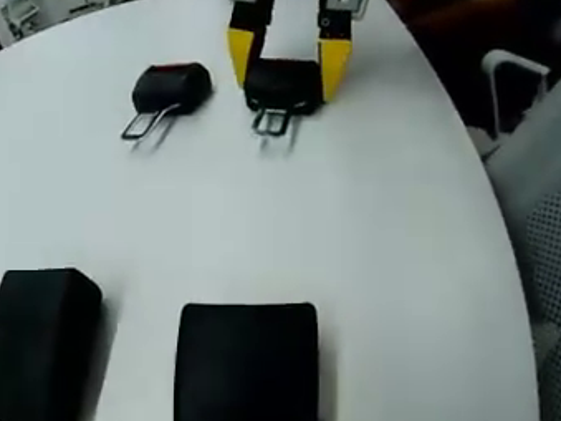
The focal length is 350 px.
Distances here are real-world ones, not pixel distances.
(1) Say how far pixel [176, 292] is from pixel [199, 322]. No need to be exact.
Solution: 0.04 m
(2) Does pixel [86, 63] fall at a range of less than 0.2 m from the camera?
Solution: no
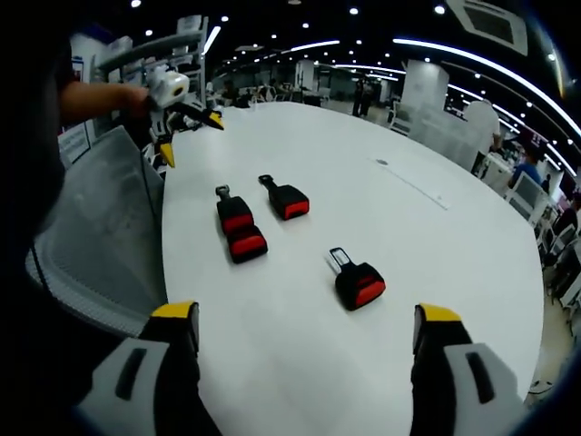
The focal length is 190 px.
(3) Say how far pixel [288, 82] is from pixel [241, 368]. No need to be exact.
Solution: 6.73 m
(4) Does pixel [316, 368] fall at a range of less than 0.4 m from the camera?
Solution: yes
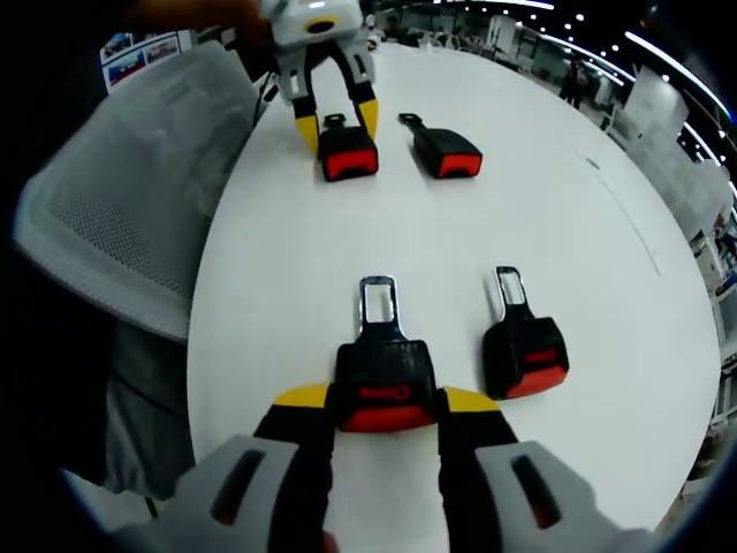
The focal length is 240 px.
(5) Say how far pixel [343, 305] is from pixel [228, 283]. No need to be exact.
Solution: 0.09 m
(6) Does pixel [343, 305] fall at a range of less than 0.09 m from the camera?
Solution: no
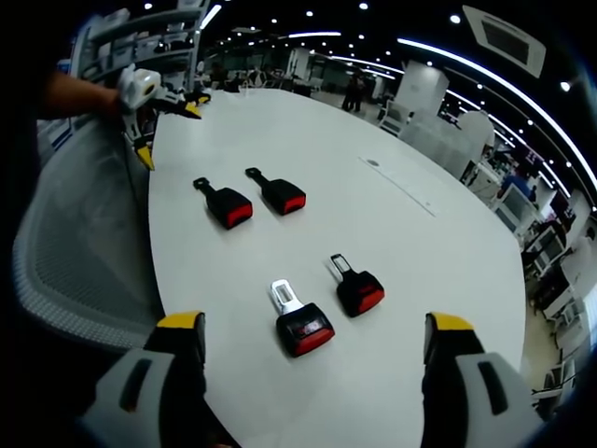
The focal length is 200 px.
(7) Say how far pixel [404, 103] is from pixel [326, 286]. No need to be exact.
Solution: 6.14 m
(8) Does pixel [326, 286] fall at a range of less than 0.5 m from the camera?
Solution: yes
